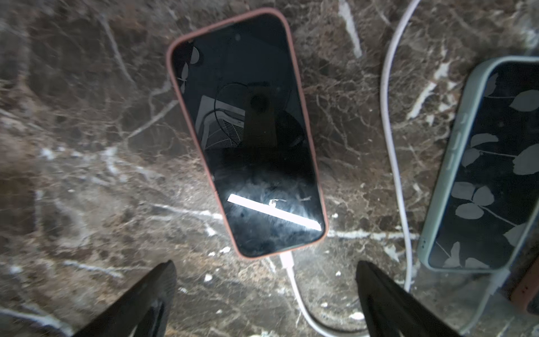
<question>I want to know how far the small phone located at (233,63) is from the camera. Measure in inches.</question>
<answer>Its depth is about 4.5 in.</answer>
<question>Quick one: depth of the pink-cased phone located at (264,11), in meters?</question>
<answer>Estimated at 0.107 m.</answer>
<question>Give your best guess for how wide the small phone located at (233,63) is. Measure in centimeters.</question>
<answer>Close to 7.5 cm.</answer>
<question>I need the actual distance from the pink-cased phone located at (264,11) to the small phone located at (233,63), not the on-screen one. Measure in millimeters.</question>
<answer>32 mm</answer>
